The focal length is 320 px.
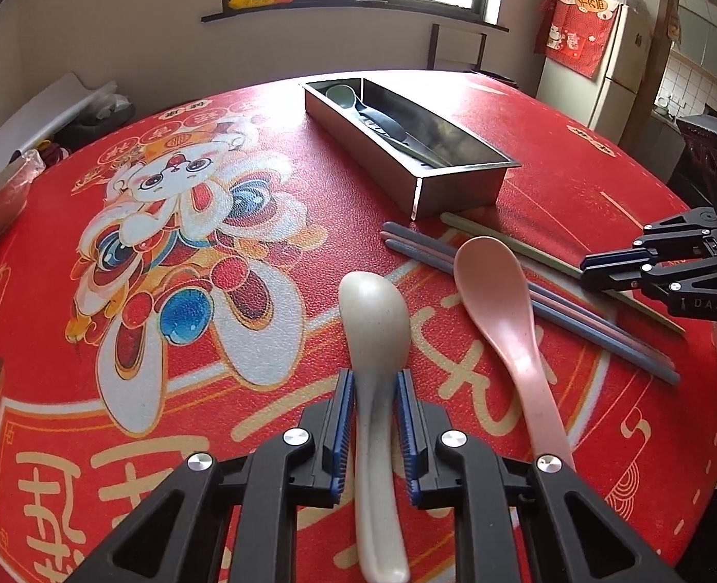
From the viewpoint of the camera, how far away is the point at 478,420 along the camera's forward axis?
0.126 m

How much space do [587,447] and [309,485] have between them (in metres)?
0.135

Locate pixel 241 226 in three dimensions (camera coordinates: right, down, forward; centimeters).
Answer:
(-8.1, -4.5, 20.7)

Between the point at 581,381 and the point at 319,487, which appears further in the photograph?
the point at 581,381

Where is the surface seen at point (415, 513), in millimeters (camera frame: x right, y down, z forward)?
(21, 87, 101)

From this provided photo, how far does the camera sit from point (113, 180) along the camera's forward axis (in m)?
0.271

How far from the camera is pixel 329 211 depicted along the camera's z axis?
0.717 ft

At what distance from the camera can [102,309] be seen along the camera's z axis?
159 millimetres

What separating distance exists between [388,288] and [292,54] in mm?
1308

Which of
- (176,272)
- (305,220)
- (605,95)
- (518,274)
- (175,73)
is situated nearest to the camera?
(518,274)

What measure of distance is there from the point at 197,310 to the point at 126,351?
0.051 metres

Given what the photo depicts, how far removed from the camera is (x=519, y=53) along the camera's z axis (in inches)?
52.62

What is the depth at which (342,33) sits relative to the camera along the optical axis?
1.006 meters

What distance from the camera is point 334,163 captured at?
0.875 feet

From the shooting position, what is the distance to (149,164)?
11.34 inches

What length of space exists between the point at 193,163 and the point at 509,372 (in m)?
0.329

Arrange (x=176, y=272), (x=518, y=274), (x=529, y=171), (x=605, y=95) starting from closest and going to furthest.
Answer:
(x=518, y=274) < (x=176, y=272) < (x=529, y=171) < (x=605, y=95)

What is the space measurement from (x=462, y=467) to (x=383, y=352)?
0.071m

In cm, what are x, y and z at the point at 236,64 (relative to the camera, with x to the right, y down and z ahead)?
(-48.2, -87.7, 92.9)

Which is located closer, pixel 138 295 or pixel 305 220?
pixel 138 295

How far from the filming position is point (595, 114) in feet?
3.853

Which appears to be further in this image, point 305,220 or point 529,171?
point 529,171

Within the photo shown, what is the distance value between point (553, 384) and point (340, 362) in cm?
10.9
